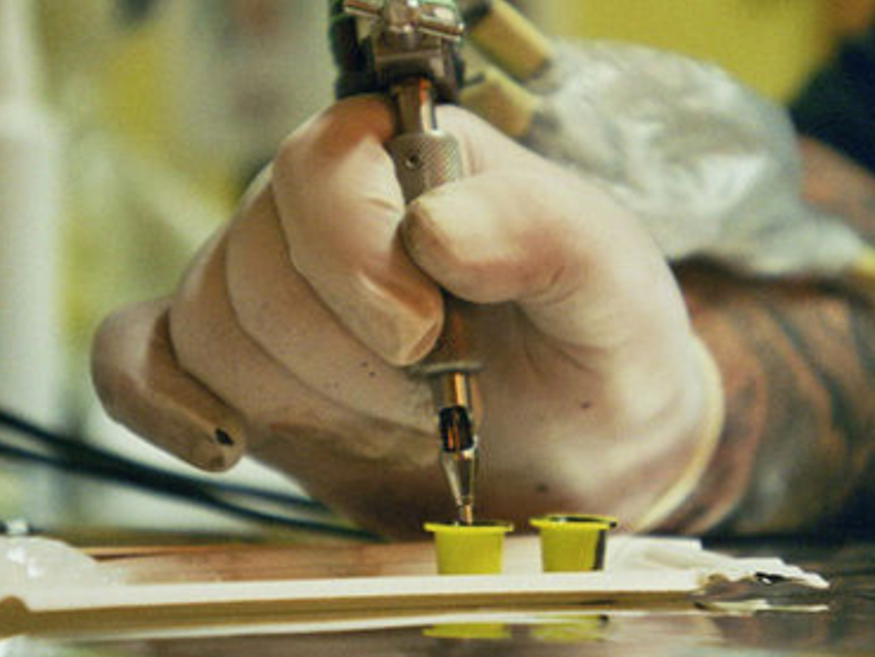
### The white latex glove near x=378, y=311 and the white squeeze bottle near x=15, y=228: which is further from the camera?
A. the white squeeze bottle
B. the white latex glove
A. the white squeeze bottle

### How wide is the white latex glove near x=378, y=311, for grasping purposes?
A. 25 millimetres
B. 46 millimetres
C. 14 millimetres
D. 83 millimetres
D. 83 millimetres

